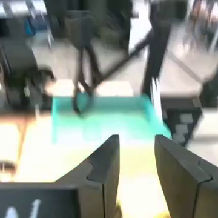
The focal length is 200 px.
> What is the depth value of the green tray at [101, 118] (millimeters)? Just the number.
556
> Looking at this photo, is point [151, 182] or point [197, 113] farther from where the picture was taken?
point [197, 113]
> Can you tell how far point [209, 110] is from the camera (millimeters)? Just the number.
671
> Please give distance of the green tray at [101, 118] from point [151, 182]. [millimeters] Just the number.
235
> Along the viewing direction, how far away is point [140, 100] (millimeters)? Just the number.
578
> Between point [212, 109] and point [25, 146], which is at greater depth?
point [212, 109]
